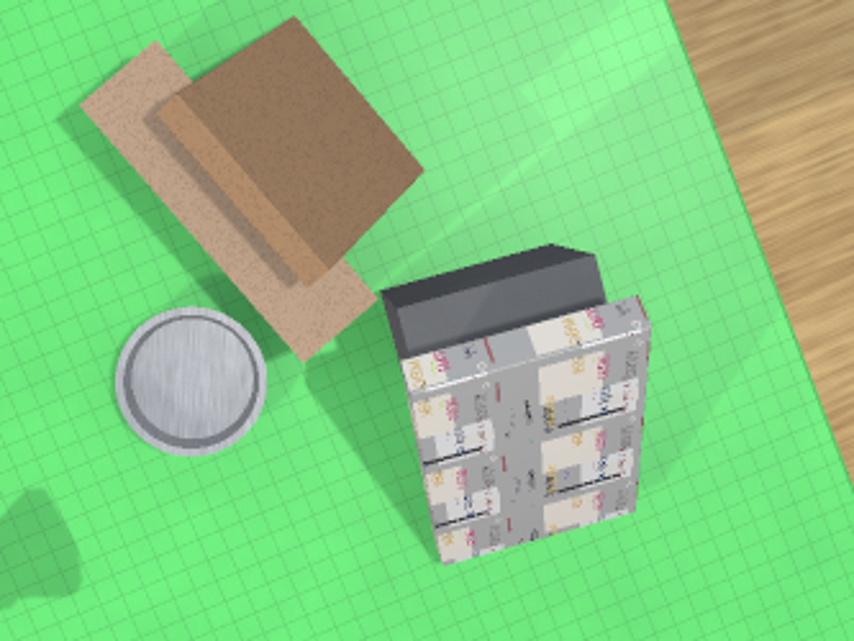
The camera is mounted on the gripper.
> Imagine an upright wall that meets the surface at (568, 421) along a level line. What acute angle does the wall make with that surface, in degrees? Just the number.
40
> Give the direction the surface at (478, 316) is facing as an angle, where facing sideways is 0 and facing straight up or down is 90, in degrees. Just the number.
90
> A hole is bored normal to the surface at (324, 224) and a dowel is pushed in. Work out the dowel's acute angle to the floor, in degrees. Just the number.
36
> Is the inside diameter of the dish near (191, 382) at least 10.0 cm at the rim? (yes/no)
No.
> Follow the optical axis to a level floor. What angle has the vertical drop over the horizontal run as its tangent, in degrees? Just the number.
82
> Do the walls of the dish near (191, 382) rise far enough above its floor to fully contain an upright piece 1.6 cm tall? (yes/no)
No.
